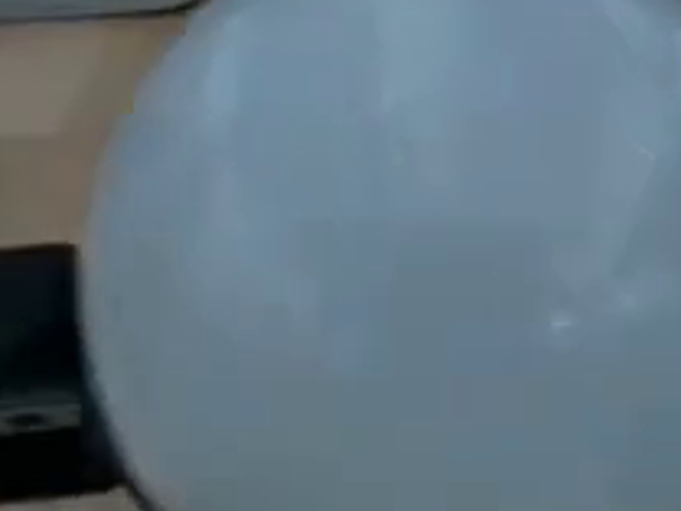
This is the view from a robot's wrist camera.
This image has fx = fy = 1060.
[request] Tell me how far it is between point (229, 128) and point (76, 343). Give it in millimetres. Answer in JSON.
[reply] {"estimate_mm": 115}
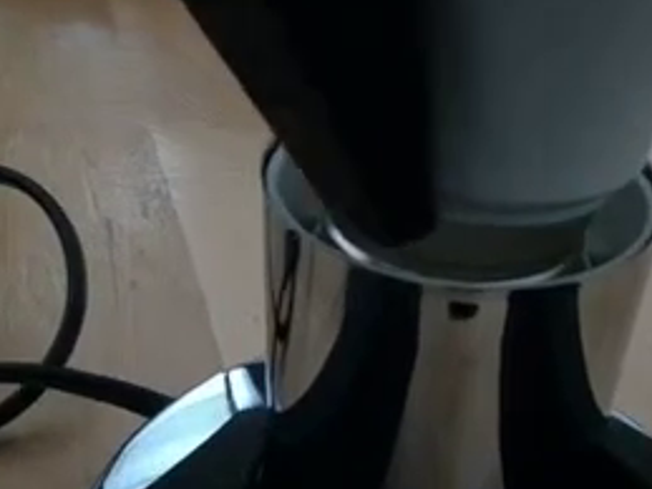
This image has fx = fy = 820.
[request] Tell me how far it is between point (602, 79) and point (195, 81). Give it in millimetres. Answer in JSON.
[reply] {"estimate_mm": 261}
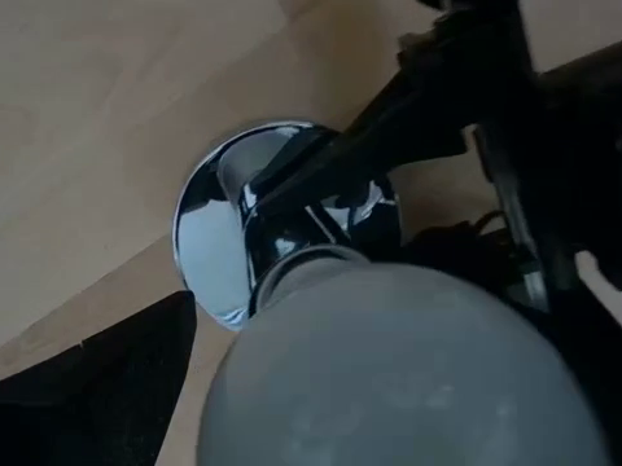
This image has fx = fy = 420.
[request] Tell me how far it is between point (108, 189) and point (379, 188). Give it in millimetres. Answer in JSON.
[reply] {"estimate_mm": 116}
